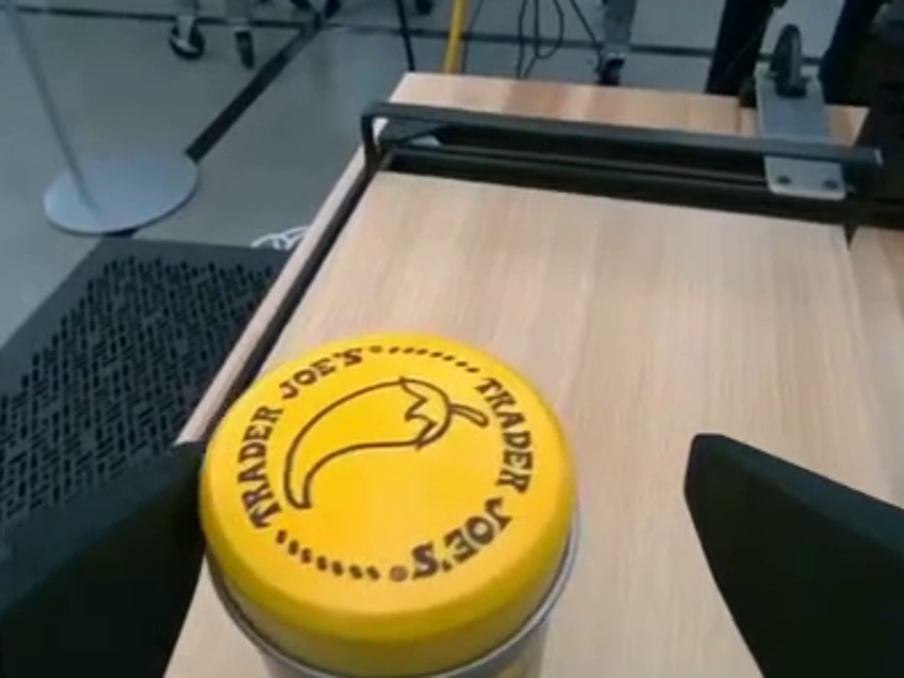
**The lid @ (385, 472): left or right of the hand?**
left

